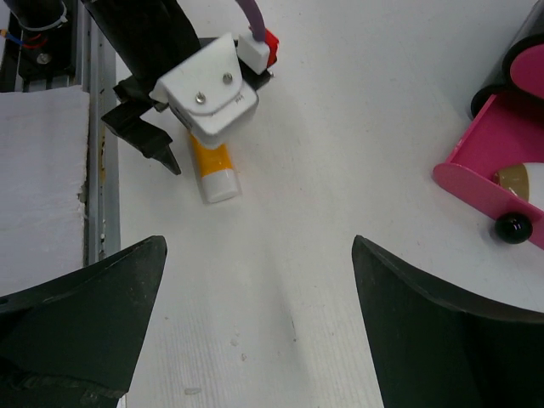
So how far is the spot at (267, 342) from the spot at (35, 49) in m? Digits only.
0.489
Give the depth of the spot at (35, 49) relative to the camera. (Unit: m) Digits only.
0.450
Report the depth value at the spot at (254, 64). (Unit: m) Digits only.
0.227
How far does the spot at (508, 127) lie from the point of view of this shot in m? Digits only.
0.372
